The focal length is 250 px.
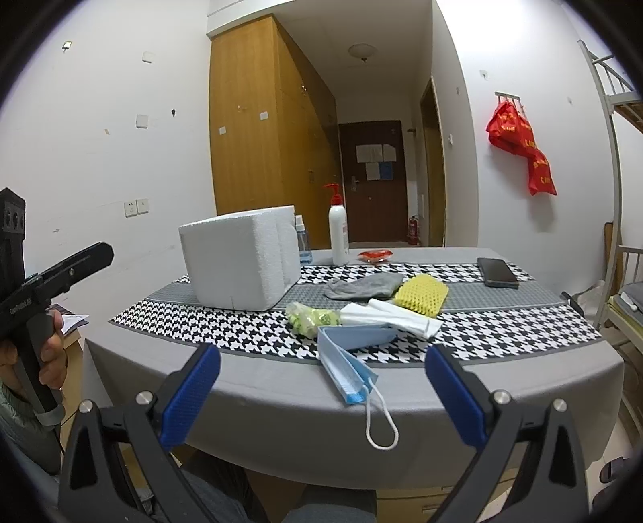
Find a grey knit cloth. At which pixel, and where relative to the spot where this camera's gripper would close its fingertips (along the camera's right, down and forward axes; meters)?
(363, 286), offset (0.074, -0.014, 0.309)

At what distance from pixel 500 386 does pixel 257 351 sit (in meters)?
0.29

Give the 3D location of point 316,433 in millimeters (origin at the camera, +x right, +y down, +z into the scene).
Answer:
(-6, 162, 213)

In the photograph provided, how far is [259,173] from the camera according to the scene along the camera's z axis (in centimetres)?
160.0

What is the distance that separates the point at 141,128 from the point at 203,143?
0.61 metres

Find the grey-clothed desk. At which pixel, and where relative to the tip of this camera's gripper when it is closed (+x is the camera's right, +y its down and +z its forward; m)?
[281,406], offset (-0.041, 0.094, 0.087)

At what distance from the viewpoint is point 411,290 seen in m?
0.37

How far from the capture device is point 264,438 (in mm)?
234

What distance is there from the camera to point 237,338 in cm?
33.2

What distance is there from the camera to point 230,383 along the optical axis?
0.24 meters

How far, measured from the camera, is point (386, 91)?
3152 mm

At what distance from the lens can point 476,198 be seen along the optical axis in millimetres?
1256

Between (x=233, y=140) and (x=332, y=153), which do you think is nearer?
(x=233, y=140)

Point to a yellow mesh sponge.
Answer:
[420,295]

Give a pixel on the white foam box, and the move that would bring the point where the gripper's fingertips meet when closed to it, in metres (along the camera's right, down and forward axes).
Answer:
[241,261], offset (-0.131, -0.056, 0.252)

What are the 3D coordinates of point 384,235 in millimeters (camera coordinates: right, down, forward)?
(1054, -655, 4054)

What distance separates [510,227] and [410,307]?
1.40 m

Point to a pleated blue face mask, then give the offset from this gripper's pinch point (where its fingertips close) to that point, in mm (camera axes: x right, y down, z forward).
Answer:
(347, 358), offset (23, 44, 95)

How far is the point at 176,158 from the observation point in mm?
1289

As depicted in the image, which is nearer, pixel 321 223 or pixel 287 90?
pixel 287 90

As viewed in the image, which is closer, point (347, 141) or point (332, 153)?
point (332, 153)

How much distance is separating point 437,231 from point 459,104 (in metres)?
1.77

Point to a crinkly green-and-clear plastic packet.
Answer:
(307, 318)
